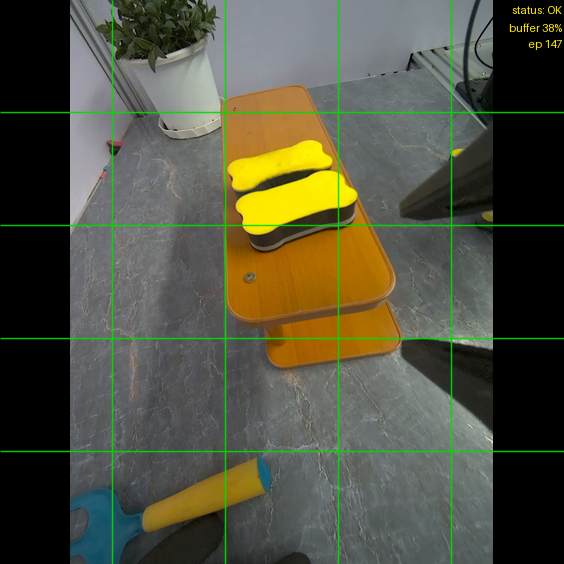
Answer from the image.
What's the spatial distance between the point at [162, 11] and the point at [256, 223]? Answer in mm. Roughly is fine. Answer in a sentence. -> The straight-line distance between the point at [162, 11] and the point at [256, 223] is 503 millimeters.
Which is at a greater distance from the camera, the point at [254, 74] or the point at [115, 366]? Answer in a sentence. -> Of the point at [254, 74] and the point at [115, 366], the one with the larger depth is the point at [254, 74].
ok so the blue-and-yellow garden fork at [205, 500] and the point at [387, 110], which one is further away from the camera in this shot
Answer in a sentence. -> In this photo, of the blue-and-yellow garden fork at [205, 500] and the point at [387, 110], the more distant one is the point at [387, 110].
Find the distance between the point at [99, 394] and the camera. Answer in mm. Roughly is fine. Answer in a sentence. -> In camera coordinates, the point at [99, 394] has a depth of 267 millimeters.
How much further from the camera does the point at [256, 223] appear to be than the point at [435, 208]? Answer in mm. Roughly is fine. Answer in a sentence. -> Measured from the camera, the point at [256, 223] sits behind the point at [435, 208] by 70 millimeters.
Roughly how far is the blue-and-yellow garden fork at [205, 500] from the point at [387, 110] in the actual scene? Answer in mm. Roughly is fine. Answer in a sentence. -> The actual distance between the blue-and-yellow garden fork at [205, 500] and the point at [387, 110] is close to 669 millimeters.
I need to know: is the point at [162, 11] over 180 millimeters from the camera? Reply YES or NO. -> YES
